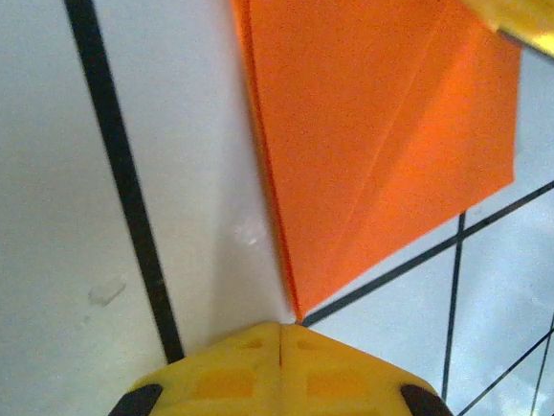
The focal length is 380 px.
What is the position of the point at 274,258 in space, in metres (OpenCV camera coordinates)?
(-0.001, 0.011, 0.087)

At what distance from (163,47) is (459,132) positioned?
8.9 cm

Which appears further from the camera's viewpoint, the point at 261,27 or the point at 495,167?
the point at 495,167

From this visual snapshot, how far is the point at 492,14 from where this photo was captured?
0.306 ft

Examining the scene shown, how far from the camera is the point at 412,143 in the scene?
0.332 feet

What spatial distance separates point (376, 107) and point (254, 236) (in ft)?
0.14

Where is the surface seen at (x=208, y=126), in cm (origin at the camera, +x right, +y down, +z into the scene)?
(-1.3, -1.5, 6.9)

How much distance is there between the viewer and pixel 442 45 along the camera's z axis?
97mm

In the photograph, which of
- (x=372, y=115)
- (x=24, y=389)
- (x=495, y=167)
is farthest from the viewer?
(x=495, y=167)

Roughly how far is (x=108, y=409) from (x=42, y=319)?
2.5 centimetres

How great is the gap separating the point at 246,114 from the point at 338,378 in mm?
53

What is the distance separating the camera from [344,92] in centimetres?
8.3

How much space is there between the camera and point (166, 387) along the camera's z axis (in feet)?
0.21

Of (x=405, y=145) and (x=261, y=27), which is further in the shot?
(x=405, y=145)

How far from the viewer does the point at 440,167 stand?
0.11 m

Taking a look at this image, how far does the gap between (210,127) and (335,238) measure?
0.04 meters

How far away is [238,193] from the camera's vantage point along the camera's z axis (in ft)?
0.25

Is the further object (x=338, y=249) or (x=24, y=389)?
(x=338, y=249)

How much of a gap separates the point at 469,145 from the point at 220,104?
0.08m

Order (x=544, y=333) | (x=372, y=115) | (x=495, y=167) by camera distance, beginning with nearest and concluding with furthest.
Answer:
(x=372, y=115) → (x=495, y=167) → (x=544, y=333)

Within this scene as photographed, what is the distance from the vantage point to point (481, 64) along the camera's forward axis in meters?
0.11

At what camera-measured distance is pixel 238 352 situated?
7.5 cm

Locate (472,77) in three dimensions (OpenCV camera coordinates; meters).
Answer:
(0.056, -0.037, 0.108)
